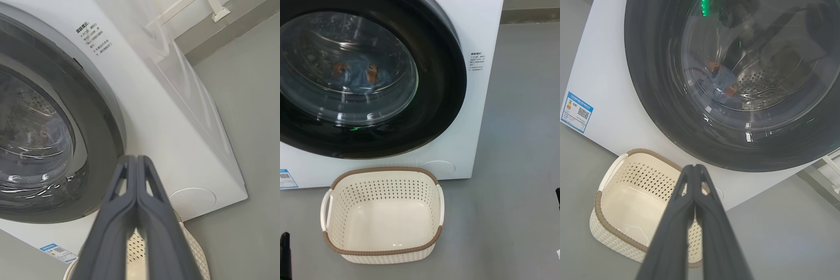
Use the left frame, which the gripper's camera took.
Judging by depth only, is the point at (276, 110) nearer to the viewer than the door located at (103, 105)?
no

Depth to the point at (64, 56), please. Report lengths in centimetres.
~31.7 centimetres

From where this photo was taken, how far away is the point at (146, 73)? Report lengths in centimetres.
~36.9 centimetres

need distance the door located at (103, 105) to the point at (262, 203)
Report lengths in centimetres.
~40.0 centimetres

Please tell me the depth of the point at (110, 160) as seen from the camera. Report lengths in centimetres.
~41.3 centimetres

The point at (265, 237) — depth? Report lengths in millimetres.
~503 millimetres

